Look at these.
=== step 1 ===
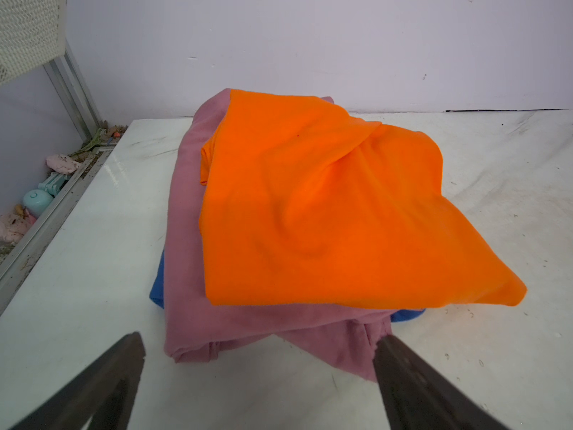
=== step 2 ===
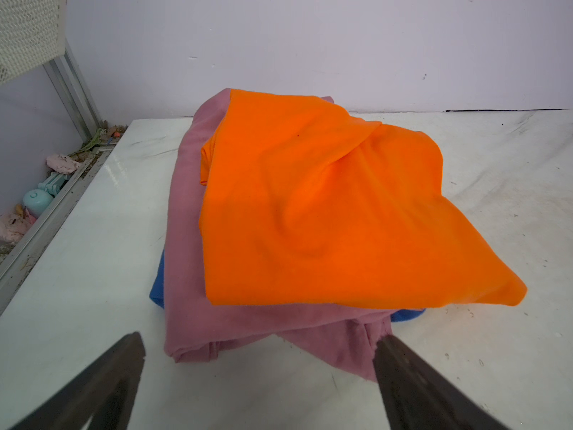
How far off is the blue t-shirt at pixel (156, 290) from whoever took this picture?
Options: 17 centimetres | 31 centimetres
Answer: 17 centimetres
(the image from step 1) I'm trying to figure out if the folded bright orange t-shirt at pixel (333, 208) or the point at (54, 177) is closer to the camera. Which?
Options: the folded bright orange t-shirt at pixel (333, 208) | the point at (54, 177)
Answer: the folded bright orange t-shirt at pixel (333, 208)
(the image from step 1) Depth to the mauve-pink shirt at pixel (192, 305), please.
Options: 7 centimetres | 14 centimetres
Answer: 14 centimetres
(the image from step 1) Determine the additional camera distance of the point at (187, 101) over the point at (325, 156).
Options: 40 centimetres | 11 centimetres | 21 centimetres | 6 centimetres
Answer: 21 centimetres
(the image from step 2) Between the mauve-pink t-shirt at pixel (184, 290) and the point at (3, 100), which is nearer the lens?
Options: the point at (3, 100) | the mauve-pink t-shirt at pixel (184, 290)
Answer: the mauve-pink t-shirt at pixel (184, 290)
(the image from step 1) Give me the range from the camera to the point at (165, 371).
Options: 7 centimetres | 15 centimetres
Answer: 15 centimetres
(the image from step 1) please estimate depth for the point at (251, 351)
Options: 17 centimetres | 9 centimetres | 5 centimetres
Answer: 17 centimetres
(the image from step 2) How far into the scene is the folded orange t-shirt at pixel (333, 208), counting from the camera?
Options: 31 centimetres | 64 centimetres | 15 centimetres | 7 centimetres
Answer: 15 centimetres
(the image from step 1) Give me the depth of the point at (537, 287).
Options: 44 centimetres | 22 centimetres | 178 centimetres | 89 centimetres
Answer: 22 centimetres
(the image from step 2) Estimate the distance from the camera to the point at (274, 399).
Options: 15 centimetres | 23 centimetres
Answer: 15 centimetres
